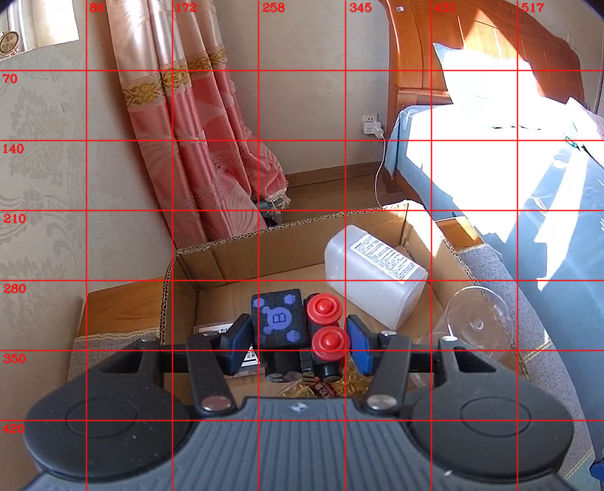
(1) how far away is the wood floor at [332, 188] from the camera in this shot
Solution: 135.7 cm.
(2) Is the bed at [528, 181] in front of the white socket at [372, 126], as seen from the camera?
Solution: Yes.
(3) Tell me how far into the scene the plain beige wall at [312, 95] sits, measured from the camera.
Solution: 110.4 cm.
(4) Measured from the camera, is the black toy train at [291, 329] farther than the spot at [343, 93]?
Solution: No.
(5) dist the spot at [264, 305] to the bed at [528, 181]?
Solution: 86.2 cm.
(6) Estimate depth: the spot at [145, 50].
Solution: 40.7 cm.
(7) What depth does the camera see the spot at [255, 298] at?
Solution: 14.4 cm.
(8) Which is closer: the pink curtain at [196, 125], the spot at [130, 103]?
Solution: The spot at [130, 103].
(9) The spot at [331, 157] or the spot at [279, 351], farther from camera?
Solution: The spot at [331, 157].
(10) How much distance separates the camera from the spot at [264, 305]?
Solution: 14.0 cm.
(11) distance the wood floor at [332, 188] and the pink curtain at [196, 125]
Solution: 85.3 cm.
